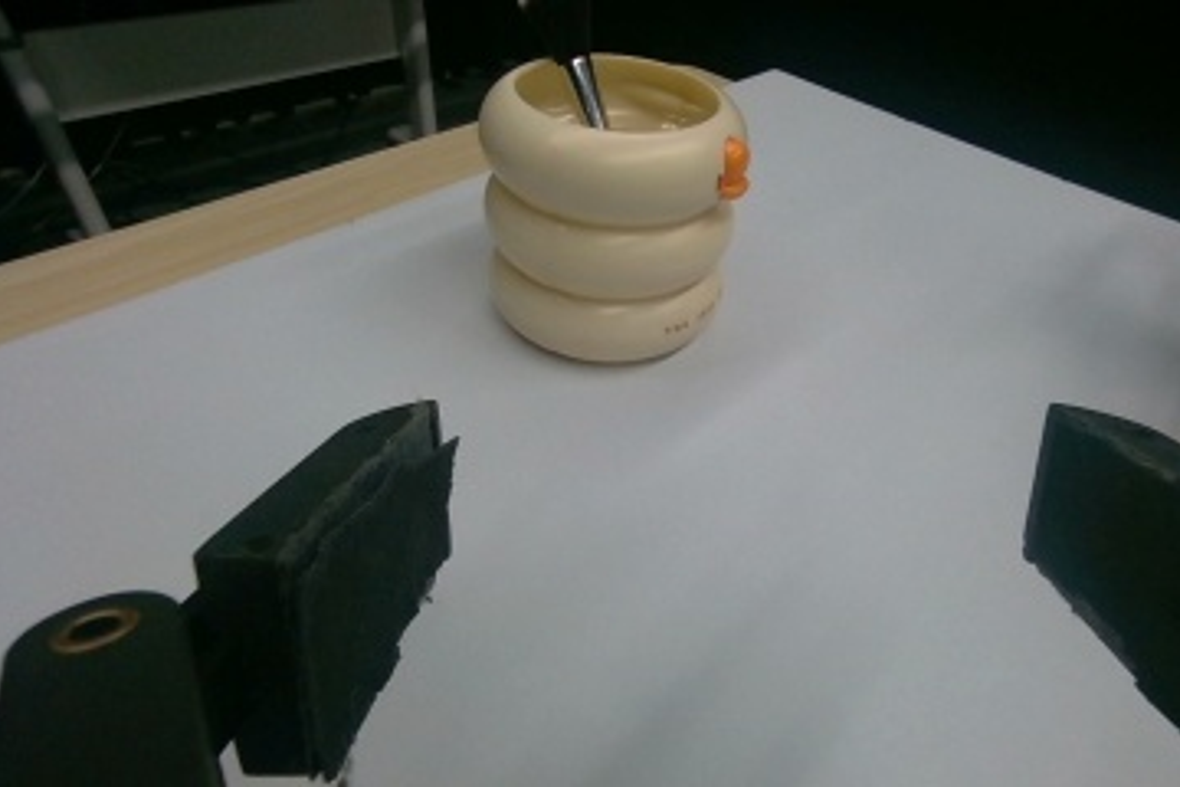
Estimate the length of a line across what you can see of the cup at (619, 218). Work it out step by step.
Real span ≈ 12.8 cm
Edge pixels: (609, 56), (628, 357)
Span in pixels = sqrt((628 - 609)^2 + (357 - 56)^2) = 302 px
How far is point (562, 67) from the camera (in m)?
0.285
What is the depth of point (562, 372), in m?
0.298
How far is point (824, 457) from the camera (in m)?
0.282
